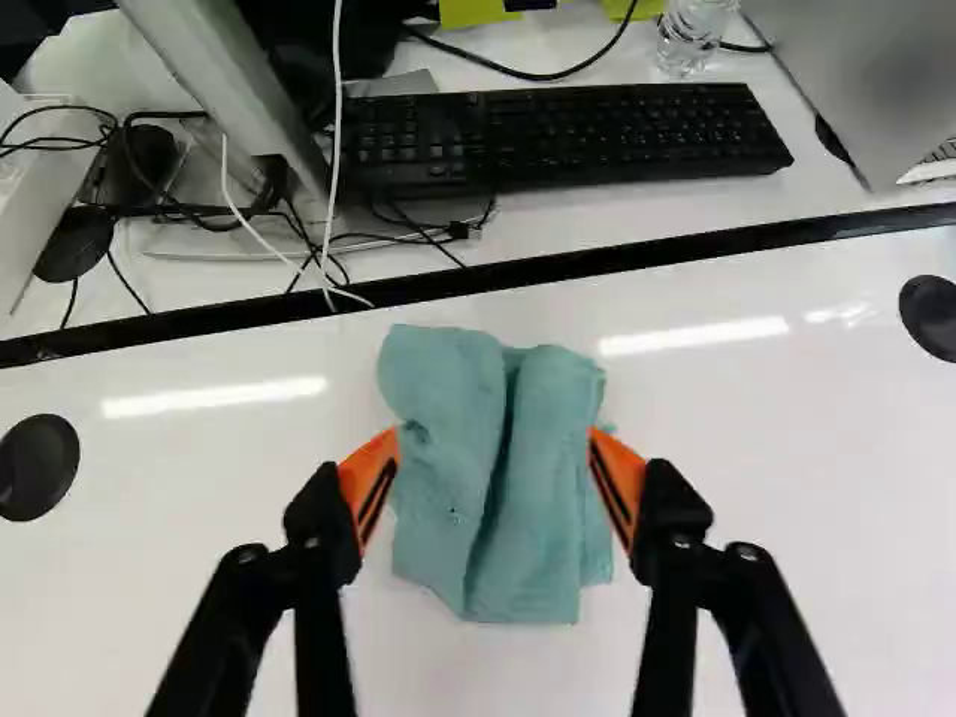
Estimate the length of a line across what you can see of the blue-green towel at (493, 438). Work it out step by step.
True size ≈ 20.4 cm
Opposite edges: (488, 336), (502, 621)
Apparent size = √((502 - 488)² + (621 - 336)²) = 285 px
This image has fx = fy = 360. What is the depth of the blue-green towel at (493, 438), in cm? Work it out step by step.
Depth = focal length × true size / apparent size = 360 × 20.4 / 285 = 25.8 cm
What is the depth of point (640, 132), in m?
0.344
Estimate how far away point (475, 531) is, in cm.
24.0
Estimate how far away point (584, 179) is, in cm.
34.2
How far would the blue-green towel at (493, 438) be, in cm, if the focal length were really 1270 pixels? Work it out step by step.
Depth = focal length × true size / apparent size = 1270 × 20.4 / 285 = 90.9 cm
